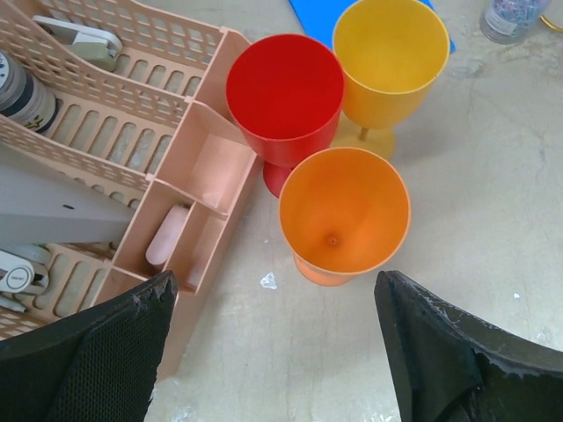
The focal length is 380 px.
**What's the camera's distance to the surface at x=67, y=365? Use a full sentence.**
In this image, the depth of the surface at x=67, y=365 is roughly 0.080 meters.

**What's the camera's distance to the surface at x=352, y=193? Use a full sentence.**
In this image, the depth of the surface at x=352, y=193 is roughly 0.294 meters.

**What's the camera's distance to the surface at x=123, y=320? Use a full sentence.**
In this image, the depth of the surface at x=123, y=320 is roughly 0.105 meters.

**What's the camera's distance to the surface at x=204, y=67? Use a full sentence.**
In this image, the depth of the surface at x=204, y=67 is roughly 0.443 meters.

